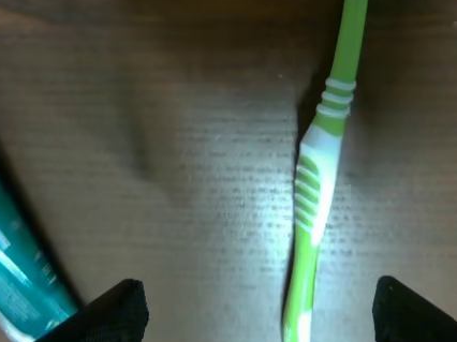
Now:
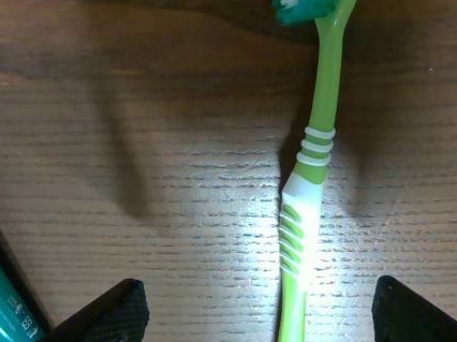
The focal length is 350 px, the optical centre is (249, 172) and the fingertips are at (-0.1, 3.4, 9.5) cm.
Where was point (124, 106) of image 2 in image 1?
[144, 55]
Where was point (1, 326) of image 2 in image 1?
[22, 271]
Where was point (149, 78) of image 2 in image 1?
[169, 26]
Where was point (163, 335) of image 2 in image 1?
[176, 289]
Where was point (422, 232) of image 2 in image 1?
[435, 192]
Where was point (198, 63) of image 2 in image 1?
[221, 11]
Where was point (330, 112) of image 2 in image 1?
[353, 63]
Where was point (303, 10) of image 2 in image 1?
out of view
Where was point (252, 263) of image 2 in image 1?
[266, 218]
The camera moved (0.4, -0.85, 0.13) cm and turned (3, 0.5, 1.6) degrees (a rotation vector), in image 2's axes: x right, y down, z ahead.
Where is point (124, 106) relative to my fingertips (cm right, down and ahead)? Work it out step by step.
In image 1: (144, 55)
Lens distortion: small
With the camera's turn undone = (144, 55) rotated by (-3, -0.5, -1.6) degrees = (139, 78)
Disparity in y = 78 − 106 = -28 px
Pixels from centre = 78 − 172 = -94 px
Depth = (focal length × move down − pixels from centre × move ahead) ÷ disparity = (350 × (-0.85) − (-94) × 0.13) ÷ (-28) = (-297.5 − (-12.22)) ÷ (-28) = -285.28 ÷ (-28) = 10.2 cm
Right of the camera = (x − centre x) × depth ÷ focal length = (124 − 249) × 10.2 ÷ 350 = -3.6 cm
Down from the camera = (y − centre y) × depth ÷ focal length = (106 − 172) × 10.2 ÷ 350 = -1.9 cm
From the fingertips = (right, down, depth) − fingertips = (-3.6, -1.9, 10.2) − (-0.1, 3.4, 9.5) = (-3.5, -5.3, 0.7) cm
Between the fingers? no
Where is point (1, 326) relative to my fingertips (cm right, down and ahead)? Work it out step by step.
In image 1: (22, 271)
Lens distortion: small
With the camera's turn undone = (22, 271) rotated by (-3, -0.5, -1.6) degrees = (17, 298)
Disparity in y = 298 − 326 = -28 px
Pixels from centre = 298 − 172 = 126 px
Depth = (focal length × move down − pixels from centre × move ahead) ÷ disparity = (350 × (-0.85) − 126 × 0.13) ÷ (-28) = (-297.5 − 16.38) ÷ (-28) = -313.88 ÷ (-28) = 11.2 cm
Right of the camera ≈ -8.1 cm
Down from the camera ≈ 5.0 cm
From the fingertips = (right, down, depth) − fingertips = (-8.1, 5.0, 11.2) − (-0.1, 3.4, 9.5) = (-8.0, 1.6, 1.7) cm
Between the fingers? no
